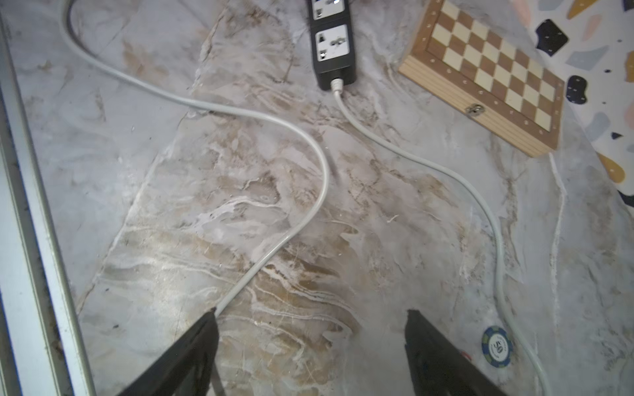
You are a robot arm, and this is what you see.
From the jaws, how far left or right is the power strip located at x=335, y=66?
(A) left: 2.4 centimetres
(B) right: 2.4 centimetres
B
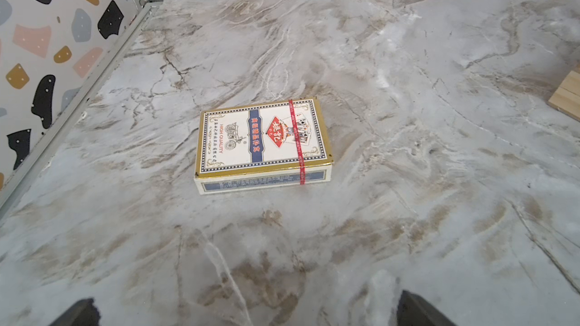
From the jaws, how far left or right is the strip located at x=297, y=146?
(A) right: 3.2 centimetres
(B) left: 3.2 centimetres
A
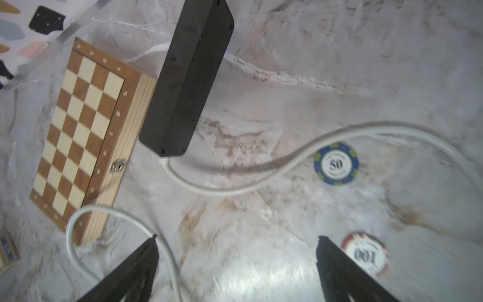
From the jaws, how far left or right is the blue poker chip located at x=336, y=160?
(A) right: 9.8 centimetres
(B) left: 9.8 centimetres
A
